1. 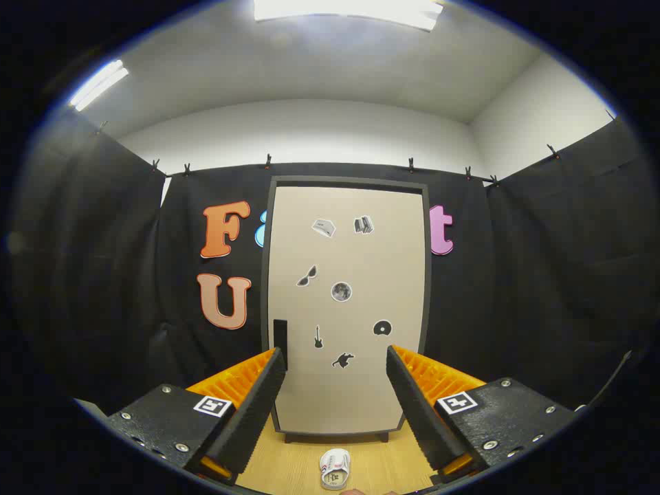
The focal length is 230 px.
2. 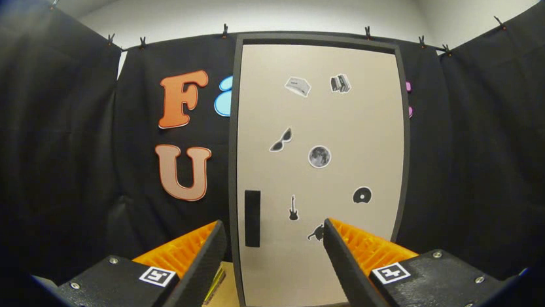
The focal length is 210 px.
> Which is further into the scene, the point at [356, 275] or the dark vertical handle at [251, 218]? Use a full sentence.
Of the point at [356, 275] and the dark vertical handle at [251, 218], the one sitting further away is the dark vertical handle at [251, 218].
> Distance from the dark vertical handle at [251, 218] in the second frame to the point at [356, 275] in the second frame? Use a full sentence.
The segment joining the point at [356, 275] in the second frame and the dark vertical handle at [251, 218] in the second frame has a length of 327 millimeters.
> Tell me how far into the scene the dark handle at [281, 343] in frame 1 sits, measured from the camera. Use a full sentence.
The z-distance from the camera to the dark handle at [281, 343] in frame 1 is 428 millimeters.
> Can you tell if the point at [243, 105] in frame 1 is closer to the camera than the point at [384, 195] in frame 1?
no
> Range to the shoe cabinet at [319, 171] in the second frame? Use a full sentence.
Along the camera's viewing axis, the shoe cabinet at [319, 171] in the second frame is 392 millimeters out.
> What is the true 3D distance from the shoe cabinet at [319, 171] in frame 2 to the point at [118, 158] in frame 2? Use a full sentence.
The distance from the shoe cabinet at [319, 171] in frame 2 to the point at [118, 158] in frame 2 is 1034 millimeters.
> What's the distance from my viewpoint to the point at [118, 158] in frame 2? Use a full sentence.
The point at [118, 158] in frame 2 sits 917 millimeters from the camera.
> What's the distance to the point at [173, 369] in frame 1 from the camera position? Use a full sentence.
From where the picture was taken, the point at [173, 369] in frame 1 is about 808 millimeters away.
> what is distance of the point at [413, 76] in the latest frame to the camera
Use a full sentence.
In camera coordinates, the point at [413, 76] in the latest frame has a depth of 930 millimeters.
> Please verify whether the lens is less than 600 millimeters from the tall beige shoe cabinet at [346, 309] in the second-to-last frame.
yes
